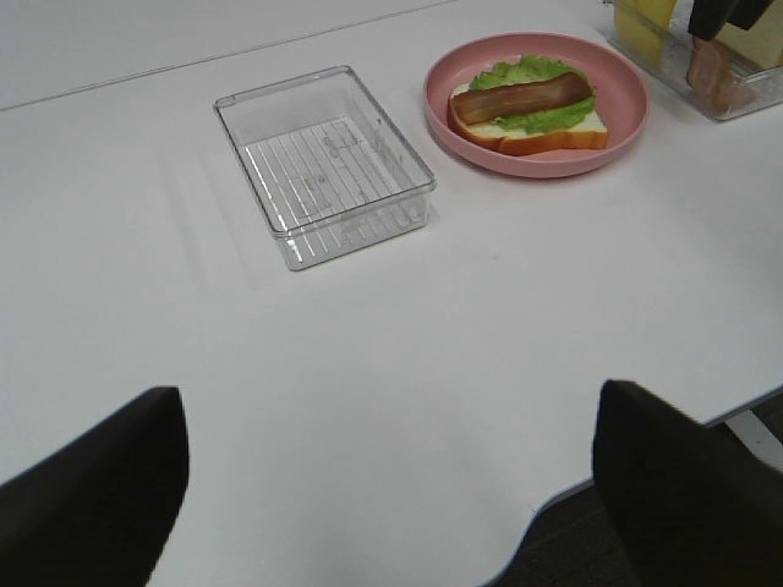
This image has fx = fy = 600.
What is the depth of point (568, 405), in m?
0.389
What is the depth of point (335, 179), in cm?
54.3
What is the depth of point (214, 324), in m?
0.440
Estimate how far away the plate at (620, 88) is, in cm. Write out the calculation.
Physical size ≈ 20.3 cm
Opposite edges: (425, 105), (649, 105)
Size in the image = 649 − 425 = 224 px
Depth = focal length × physical size / size in the image = 600 × 20.3 / 224 = 54.4 cm
